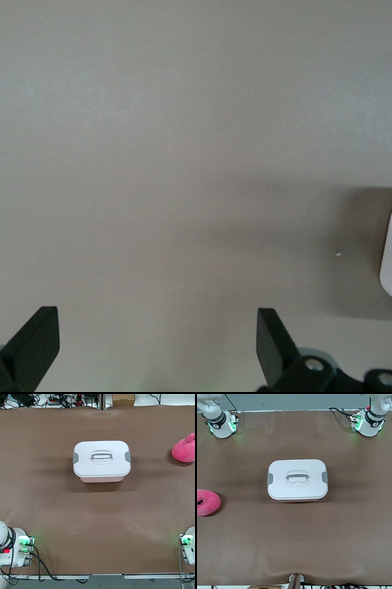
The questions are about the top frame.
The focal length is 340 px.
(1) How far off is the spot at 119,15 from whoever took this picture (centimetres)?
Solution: Approximately 55.7 centimetres
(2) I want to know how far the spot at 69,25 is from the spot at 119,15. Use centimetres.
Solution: Approximately 8.5 centimetres
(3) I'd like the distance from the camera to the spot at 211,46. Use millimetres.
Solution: Approximately 571 millimetres
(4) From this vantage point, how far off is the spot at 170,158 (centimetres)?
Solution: Approximately 60.3 centimetres
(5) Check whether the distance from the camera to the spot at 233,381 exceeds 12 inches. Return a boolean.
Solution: True
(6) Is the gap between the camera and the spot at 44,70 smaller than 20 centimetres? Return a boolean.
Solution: False
